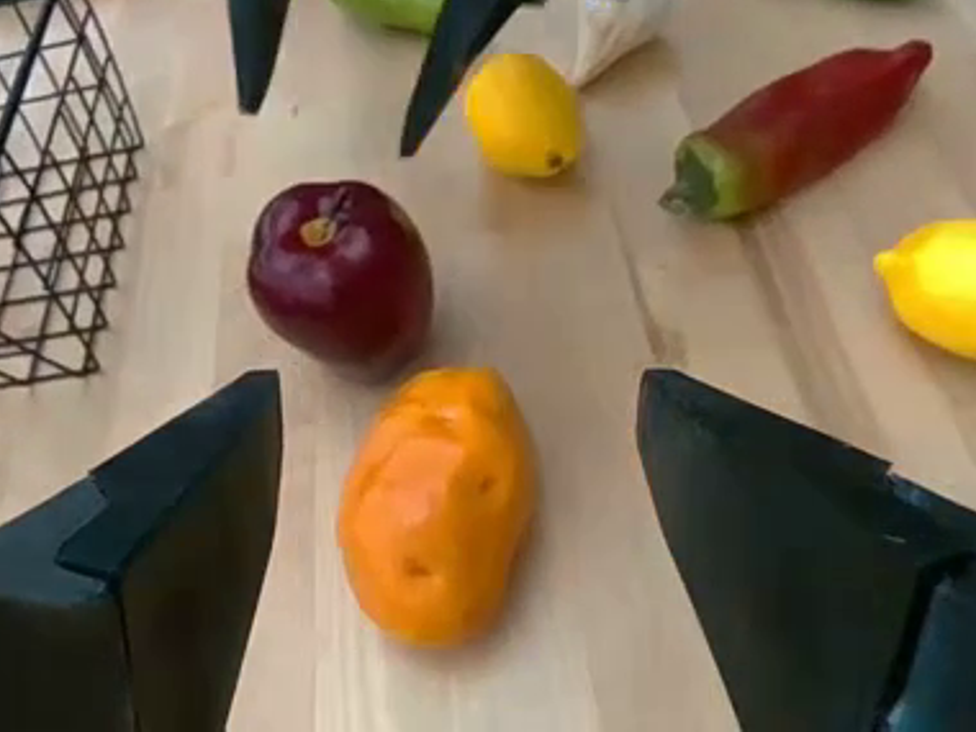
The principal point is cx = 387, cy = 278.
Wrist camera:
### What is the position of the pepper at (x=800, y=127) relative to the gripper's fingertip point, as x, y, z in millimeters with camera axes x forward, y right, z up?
(238, 163, 82)

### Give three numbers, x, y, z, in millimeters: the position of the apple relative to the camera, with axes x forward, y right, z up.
(298, -17, 11)

